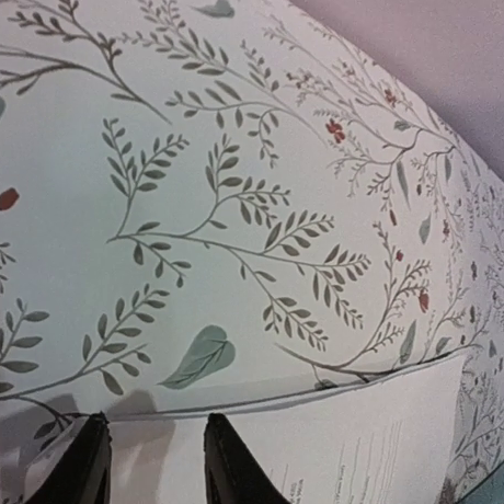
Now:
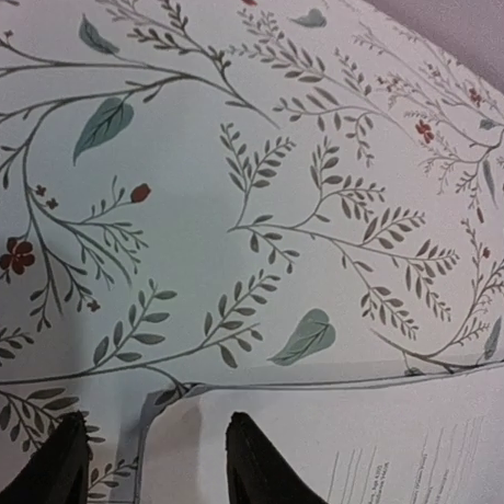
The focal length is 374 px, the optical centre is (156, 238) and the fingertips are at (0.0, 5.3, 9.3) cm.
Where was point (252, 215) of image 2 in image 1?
[136, 222]
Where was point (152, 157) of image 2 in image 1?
[23, 157]
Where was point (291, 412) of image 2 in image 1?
[187, 442]
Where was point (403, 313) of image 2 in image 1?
[311, 324]
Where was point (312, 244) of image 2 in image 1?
[206, 254]
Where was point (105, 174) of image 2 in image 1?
out of view
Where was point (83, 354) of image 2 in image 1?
out of view
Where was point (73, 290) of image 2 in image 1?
out of view
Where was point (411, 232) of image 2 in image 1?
[318, 238]
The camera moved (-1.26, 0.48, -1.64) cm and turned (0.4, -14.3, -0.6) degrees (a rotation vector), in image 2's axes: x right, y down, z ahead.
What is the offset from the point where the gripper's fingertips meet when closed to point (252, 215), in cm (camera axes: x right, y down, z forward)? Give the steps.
Same point in image 1: (136, 222)
Lens distortion: too large to triangulate
Depth by eye ≈ 14.5 cm
Right of the camera = (x − centre x) × depth / focal length = (252 − 156) × 14.5 / 374 = 3.7 cm
Down from the camera = (y − centre y) × depth / focal length = (215 − 238) × 14.5 / 374 = -0.9 cm
From the fingertips = (right, down, depth) − fingertips = (3.7, -0.9, 14.5) − (0.0, 5.3, 9.3) = (3.7, -6.2, 5.2) cm
Between the fingers? no
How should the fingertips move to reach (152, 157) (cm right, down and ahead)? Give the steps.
Same point in image 1: (23, 157)
Lens distortion: too large to triangulate
Depth by eye ≈ 14.3 cm
Right of the camera = (x − centre x) × depth / focal length = (152 − 156) × 14.3 / 374 = -0.2 cm
Down from the camera = (y − centre y) × depth / focal length = (157 − 238) × 14.3 / 374 = -3.1 cm
From the fingertips = (right, down, depth) − fingertips = (-0.2, -3.1, 14.3) − (0.0, 5.3, 9.3) = (-0.2, -8.4, 5.0) cm
Between the fingers? no
